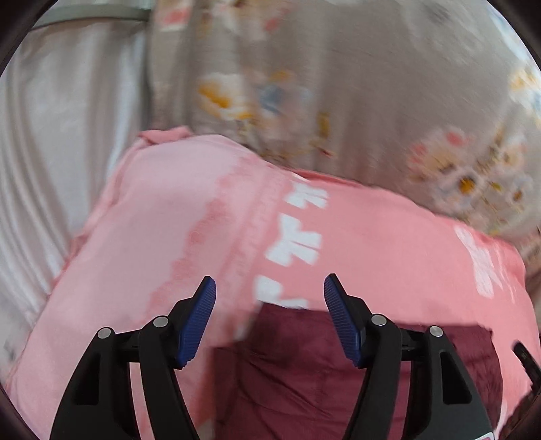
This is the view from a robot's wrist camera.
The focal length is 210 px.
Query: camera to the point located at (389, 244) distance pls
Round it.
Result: 41 centimeters
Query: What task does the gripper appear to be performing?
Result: The gripper appears to be handling or folding a dark maroon fabric item.
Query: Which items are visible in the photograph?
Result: The photograph shows a dark maroon fabric item, a pink surface with white patterns, floral fabric, pale curtain-like fabric and two black gripper fingers.
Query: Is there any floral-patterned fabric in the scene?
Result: Yes, there is floral-patterned fabric in the background.
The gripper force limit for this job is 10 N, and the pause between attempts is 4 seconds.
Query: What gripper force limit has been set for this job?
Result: 10 N
